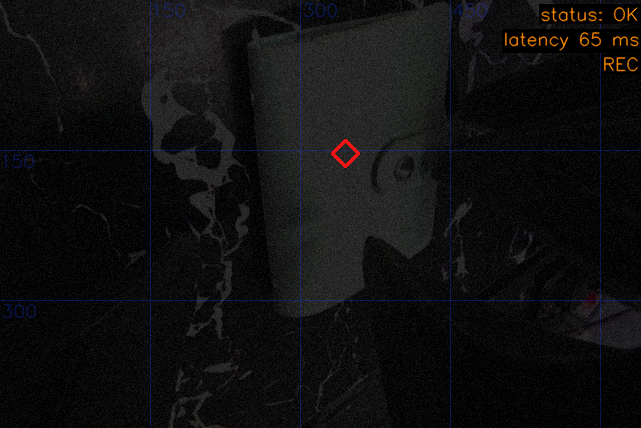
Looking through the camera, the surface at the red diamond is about six inches away.
